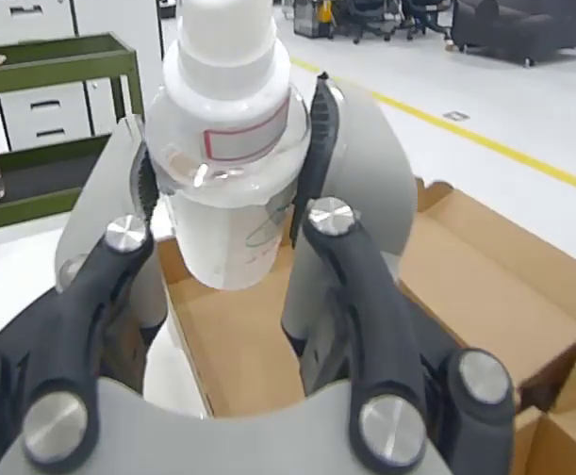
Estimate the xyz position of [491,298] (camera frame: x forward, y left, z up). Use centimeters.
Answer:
(50.5, -20.6, -6.0)

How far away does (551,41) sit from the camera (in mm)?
2885

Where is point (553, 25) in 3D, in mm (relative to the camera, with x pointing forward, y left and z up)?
(2825, -1767, 1358)

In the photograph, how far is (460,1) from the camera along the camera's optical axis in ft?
10.456

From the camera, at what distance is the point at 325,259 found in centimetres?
8.9

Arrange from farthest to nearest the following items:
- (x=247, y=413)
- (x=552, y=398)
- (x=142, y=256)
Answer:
(x=247, y=413) > (x=552, y=398) > (x=142, y=256)

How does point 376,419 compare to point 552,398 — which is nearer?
point 376,419

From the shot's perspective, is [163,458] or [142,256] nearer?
[163,458]

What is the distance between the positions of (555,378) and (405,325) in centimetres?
34.8

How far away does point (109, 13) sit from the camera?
158.0 centimetres

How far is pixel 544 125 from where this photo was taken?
7.294 ft

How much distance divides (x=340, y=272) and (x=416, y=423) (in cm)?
2.7

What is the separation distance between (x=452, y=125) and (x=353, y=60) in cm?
135.0

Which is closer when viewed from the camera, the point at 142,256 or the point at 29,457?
the point at 29,457

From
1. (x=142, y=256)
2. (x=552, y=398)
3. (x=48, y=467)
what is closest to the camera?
(x=48, y=467)

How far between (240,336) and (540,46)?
3.229 m

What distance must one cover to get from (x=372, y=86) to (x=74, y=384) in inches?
117.19

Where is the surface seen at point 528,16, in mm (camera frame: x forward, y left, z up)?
(2802, -1596, 1418)

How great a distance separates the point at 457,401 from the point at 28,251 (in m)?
0.685

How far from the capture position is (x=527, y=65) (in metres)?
3.017

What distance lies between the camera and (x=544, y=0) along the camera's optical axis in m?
2.696

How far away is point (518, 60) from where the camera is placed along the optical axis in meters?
3.132

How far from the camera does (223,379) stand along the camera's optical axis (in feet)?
1.544
